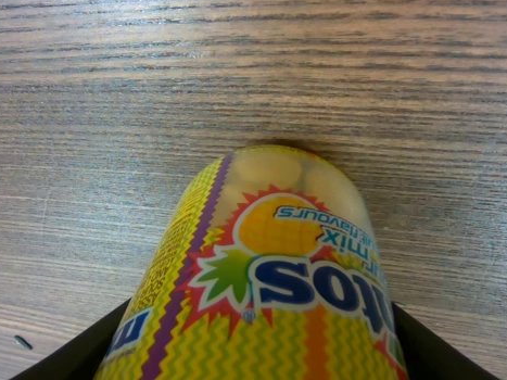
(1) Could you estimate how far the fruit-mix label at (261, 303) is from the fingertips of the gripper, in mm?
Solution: Something like 40 millimeters.
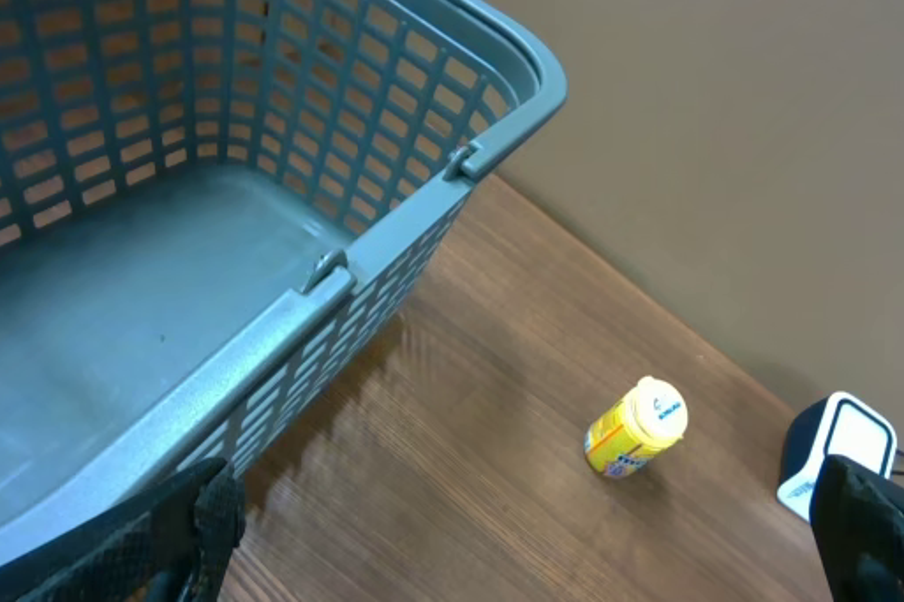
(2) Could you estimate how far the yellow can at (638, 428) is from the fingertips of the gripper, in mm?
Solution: Something like 397 millimeters.
